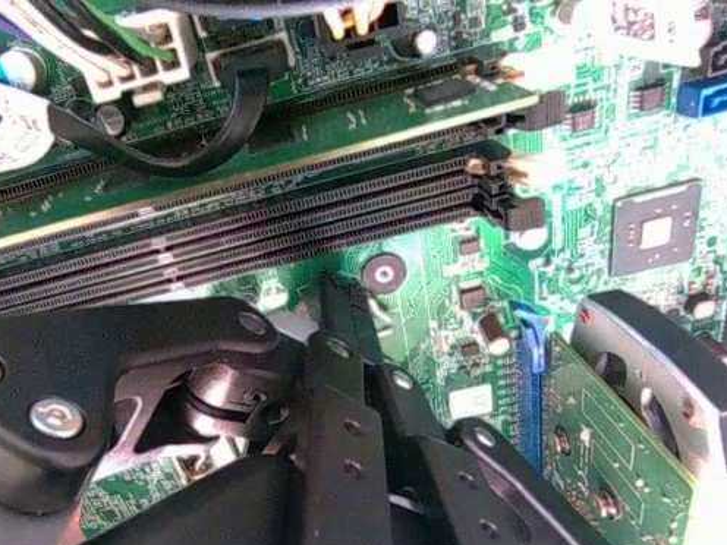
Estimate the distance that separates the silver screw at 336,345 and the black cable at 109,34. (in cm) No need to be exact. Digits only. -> 7
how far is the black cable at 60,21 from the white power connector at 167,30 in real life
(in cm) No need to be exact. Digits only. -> 2
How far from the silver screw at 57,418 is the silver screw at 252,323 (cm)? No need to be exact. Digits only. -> 5
